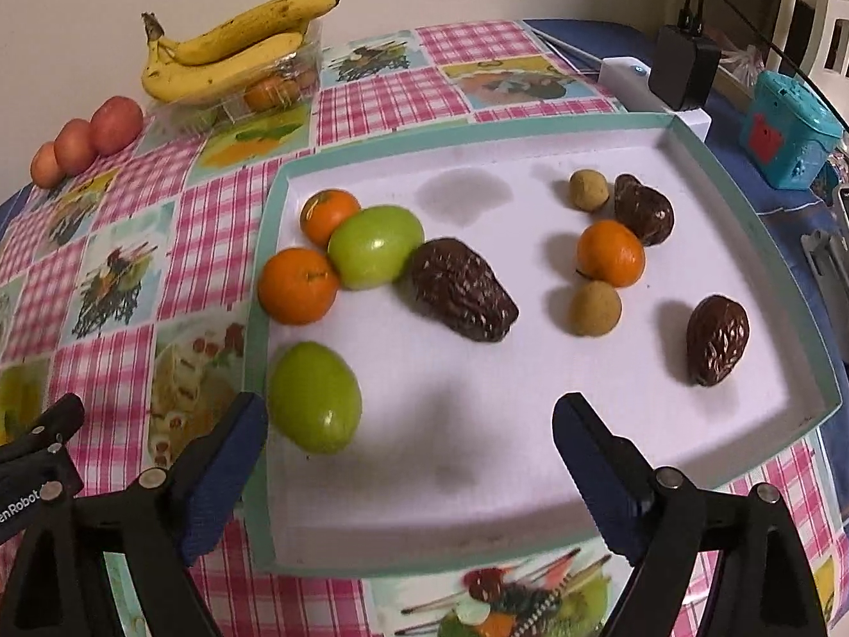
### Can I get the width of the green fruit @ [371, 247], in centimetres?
Approximately 4.6 centimetres.

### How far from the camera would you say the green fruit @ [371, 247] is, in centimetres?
Around 18.4 centimetres.

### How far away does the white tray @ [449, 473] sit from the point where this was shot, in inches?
Around 5.9 inches.

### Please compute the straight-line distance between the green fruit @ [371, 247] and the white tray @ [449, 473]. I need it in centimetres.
Close to 10.7 centimetres.

